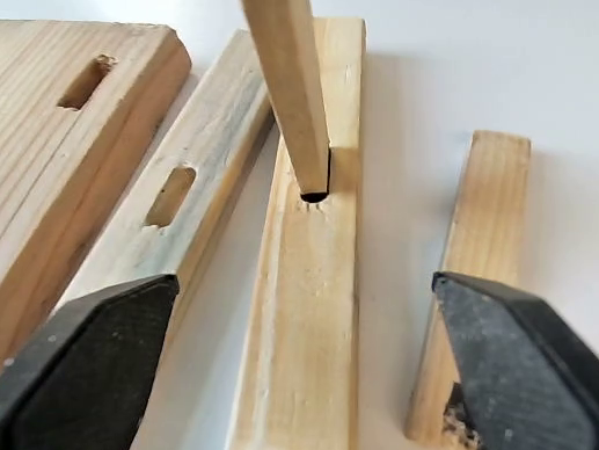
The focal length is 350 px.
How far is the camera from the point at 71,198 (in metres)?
0.148

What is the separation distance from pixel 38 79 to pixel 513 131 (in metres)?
0.229

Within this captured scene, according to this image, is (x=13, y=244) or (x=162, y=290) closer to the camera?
(x=162, y=290)

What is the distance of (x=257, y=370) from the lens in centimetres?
9.4

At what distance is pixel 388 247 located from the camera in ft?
0.467

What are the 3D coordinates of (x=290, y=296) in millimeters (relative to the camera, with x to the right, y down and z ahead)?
(-3, 22, 104)

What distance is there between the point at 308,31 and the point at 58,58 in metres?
0.165

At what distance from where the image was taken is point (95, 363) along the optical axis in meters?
0.064

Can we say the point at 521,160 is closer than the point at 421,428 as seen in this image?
No

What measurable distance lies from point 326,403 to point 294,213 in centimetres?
6.0

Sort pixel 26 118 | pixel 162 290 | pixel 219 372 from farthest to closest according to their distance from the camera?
1. pixel 26 118
2. pixel 219 372
3. pixel 162 290

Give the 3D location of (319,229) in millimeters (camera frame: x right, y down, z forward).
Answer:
(6, 1, 115)

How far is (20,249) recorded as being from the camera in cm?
13.0

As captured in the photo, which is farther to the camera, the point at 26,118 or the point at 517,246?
the point at 26,118

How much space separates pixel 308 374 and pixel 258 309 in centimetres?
2.4

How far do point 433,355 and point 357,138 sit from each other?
0.082m

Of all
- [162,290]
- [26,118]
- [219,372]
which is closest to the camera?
[162,290]

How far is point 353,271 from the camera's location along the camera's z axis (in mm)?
107

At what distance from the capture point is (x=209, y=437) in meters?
0.112

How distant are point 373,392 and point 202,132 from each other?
12.3cm

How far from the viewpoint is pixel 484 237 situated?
0.123 m

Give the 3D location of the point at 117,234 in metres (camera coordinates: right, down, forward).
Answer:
(-0.064, 0.004, 0.130)

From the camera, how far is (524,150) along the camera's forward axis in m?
0.142
